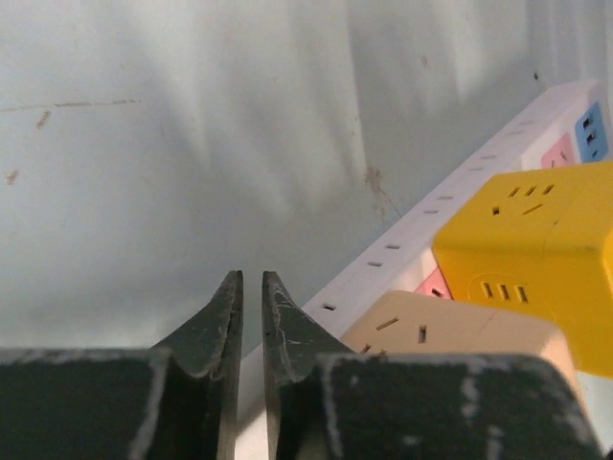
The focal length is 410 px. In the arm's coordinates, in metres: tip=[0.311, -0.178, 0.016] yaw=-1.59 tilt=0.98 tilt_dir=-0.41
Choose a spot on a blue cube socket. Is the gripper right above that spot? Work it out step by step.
Blue cube socket: at (589, 126)
Where the gripper would land: (235, 276)
Offset right in the picture ≈ 0.220 m
Offset up in the picture ≈ 0.079 m
Picture right, in the arm's axes = (cos(yaw), sin(yaw)) = (cos(-1.59), sin(-1.59)) = (-0.019, -1.000)
Picture up, in the arm's axes = (-sin(yaw), cos(yaw)) = (1.000, -0.019)
Move = offset right * picture right + offset up * picture up = 0.220 * (-0.019, -1.000) + 0.079 * (1.000, -0.019) = (0.075, -0.222) m
New position = tip + move = (0.311, -0.178) + (0.075, -0.222) = (0.386, -0.400) m
Length of the move = sqrt(0.075^2 + (-0.222)^2) = 0.234 m
Lined up (within 0.02 m)? 0.234 >= 0.02, so no
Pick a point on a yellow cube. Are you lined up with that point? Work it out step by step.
Yellow cube: at (547, 248)
Where the gripper would land: (235, 276)
Offset right in the picture ≈ 0.078 m
Offset up in the picture ≈ 0.011 m
Picture right, in the arm's axes = (cos(yaw), sin(yaw)) = (cos(-1.59), sin(-1.59)) = (-0.019, -1.000)
Picture up, in the arm's axes = (-sin(yaw), cos(yaw)) = (1.000, -0.019)
Move = offset right * picture right + offset up * picture up = 0.078 * (-0.019, -1.000) + 0.011 * (1.000, -0.019) = (0.010, -0.078) m
New position = tip + move = (0.311, -0.178) + (0.010, -0.078) = (0.321, -0.256) m
Length of the move = sqrt(0.010^2 + (-0.078)^2) = 0.079 m
Lined up (within 0.02 m)? 0.079 >= 0.02, so no
